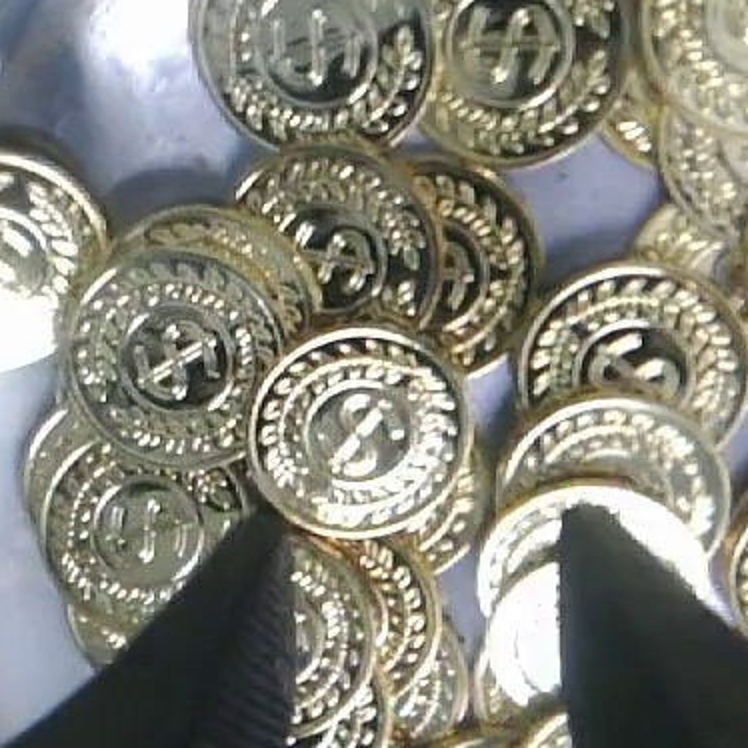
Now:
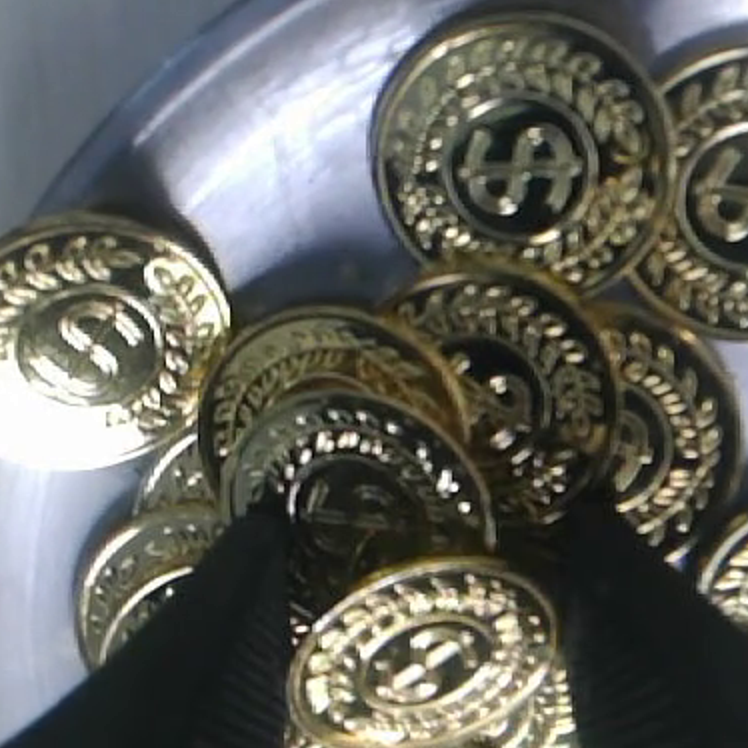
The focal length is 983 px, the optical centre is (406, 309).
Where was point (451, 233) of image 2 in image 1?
[275, 112]
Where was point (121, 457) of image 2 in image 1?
[37, 354]
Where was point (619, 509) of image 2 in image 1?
[457, 324]
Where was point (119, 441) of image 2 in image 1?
[29, 338]
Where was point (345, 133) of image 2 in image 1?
[169, 44]
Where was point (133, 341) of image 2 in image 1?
[24, 252]
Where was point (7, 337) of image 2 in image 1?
out of view
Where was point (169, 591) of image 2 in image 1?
[88, 458]
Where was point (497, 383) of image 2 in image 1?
[338, 239]
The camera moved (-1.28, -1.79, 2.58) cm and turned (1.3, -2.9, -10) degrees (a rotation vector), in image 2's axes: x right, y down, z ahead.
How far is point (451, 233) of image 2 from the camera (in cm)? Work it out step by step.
Match in image 1: (275, 112)
Lens distortion: small
With the camera's turn undone = (275, 112) rotated by (-1.3, 2.9, 10) degrees = (359, 121)
Shift in y = 121 - 233 = -112 px
Pixels from centre = 121 - 309 = -188 px
Depth = (focal length × move down - pixels from centre × move ahead) / shift = (983 × (-1.79) - (-188) × 2.58) / (-112) = (-1759.57 - (-485.04)) / (-112) = -1274.53 / (-112) = 11.4 cm
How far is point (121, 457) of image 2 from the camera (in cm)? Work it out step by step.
Match in image 1: (37, 354)
Lens distortion: small
With the camera's turn undone = (37, 354) rotated by (-1.3, 2.9, 10) degrees = (88, 316)
Shift in y = 316 - 457 = -141 px
Pixels from centre = 316 - 309 = 7 px
Depth = (focal length × move down - pixels from centre × move ahead) / shift = (983 × (-1.79) - 7 × 2.58) / (-141) = (-1759.57 - 18.06) / (-141) = -1777.63 / (-141) = 12.6 cm
